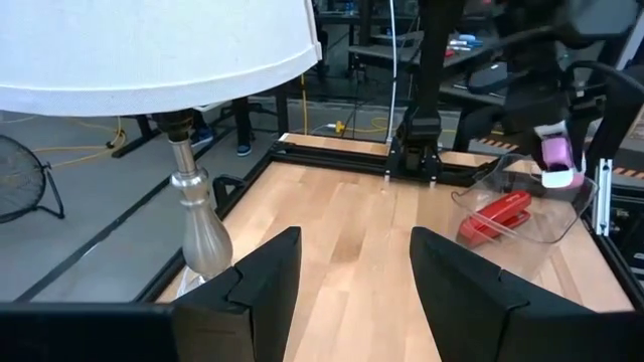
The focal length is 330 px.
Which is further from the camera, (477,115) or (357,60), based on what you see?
(357,60)

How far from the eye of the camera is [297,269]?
0.317 feet

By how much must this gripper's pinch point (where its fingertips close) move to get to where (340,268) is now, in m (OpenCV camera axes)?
(0.017, 0.127, 0.453)

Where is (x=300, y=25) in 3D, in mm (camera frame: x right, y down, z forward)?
(-20, -128, 262)

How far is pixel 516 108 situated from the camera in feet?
1.21

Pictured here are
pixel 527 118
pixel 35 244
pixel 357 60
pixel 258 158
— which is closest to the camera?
pixel 527 118

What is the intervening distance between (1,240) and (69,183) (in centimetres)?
59.9

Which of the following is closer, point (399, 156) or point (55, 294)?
point (399, 156)

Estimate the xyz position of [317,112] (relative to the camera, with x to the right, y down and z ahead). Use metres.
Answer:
(-0.078, -0.761, 3.431)

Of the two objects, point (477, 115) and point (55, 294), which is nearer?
point (477, 115)

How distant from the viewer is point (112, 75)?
179 millimetres

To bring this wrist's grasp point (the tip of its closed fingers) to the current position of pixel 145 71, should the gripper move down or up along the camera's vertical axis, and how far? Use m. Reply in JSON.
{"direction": "up", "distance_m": 0.083}

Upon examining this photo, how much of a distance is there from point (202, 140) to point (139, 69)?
119.18 inches

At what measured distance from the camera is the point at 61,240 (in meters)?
1.87

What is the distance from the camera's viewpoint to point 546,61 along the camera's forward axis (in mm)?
357

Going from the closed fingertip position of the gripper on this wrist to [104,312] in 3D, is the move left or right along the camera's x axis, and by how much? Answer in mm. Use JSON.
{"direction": "left", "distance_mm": 34}

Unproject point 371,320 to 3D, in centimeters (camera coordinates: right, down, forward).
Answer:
(6.9, 20.1, 47.9)

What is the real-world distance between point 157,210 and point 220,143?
1.02 meters

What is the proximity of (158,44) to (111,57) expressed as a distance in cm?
2.6

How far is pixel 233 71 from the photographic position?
0.692ft

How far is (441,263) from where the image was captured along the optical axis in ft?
0.27

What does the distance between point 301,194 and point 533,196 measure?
495mm

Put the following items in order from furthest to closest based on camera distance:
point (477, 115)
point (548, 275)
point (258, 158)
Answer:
point (258, 158), point (548, 275), point (477, 115)

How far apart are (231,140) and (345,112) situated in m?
1.21

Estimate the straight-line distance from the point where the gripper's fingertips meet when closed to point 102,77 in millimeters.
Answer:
168

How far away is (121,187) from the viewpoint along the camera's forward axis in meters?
2.33

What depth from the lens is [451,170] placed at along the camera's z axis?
81.2cm
